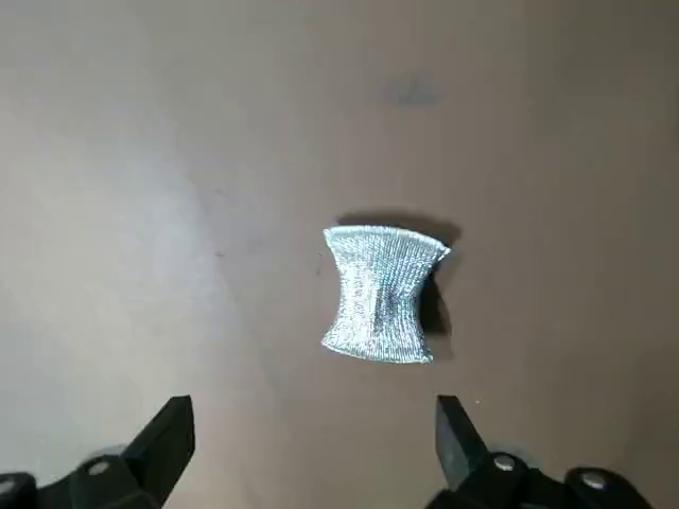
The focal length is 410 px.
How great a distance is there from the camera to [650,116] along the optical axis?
262 millimetres

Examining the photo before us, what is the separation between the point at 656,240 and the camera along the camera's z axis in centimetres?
29.7

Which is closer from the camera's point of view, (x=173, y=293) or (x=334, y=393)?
(x=173, y=293)

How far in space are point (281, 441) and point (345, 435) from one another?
0.073 metres

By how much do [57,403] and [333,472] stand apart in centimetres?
32.5

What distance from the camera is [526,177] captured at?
11.37 inches

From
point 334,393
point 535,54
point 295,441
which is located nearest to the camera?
point 535,54

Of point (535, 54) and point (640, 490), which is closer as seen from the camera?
point (535, 54)

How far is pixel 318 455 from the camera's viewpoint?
17.64 inches

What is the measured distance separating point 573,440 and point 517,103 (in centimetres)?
32.3

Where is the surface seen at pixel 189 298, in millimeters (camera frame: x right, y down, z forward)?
(-138, 39, 375)

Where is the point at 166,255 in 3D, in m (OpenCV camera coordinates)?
(-0.152, -0.001, 0.357)

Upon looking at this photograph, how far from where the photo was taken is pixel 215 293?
0.368 m

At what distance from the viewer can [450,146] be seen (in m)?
0.286

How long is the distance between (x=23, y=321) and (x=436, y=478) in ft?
1.516

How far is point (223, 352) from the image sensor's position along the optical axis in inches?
15.69

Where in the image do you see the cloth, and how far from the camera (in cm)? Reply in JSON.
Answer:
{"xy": [382, 294], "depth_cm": 33.6}

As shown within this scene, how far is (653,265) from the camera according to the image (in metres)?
0.305
